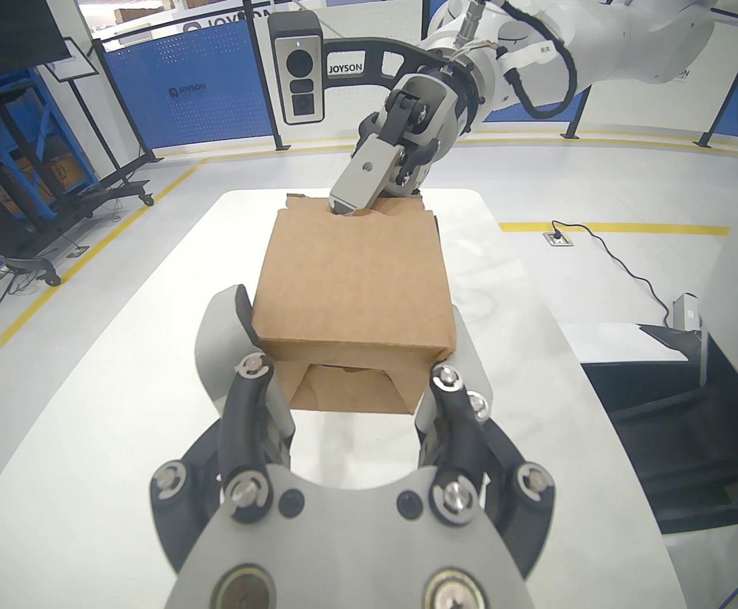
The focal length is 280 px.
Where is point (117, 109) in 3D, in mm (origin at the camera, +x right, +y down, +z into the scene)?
(-2360, -2008, 2542)

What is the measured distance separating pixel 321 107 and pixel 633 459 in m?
0.760

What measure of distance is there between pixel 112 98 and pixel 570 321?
4131 millimetres

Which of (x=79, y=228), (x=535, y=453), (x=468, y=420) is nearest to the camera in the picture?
(x=468, y=420)

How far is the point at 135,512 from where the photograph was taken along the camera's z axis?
21.4 cm

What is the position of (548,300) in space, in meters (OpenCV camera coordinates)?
(0.849, -0.037, 1.168)

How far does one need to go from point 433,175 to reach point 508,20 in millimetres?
2158

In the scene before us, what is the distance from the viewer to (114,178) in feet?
8.085

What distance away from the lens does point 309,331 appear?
10.8cm

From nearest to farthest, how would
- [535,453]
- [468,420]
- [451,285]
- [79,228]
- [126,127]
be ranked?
[468,420]
[535,453]
[451,285]
[79,228]
[126,127]

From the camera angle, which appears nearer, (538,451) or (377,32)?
(538,451)

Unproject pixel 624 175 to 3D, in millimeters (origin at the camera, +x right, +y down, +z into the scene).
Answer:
(2029, -1002, 1899)

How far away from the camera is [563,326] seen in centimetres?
66.2

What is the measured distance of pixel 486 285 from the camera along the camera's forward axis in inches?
15.55

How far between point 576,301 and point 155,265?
7.022 feet

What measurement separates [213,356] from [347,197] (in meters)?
0.106

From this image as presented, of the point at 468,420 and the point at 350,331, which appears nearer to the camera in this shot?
the point at 468,420

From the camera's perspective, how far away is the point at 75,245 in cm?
178.2

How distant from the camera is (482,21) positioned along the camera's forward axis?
7.54 inches

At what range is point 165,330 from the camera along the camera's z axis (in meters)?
0.358

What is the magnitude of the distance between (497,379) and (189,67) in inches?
136.91

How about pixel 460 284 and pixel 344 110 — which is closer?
pixel 460 284

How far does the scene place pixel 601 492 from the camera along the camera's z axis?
211 mm
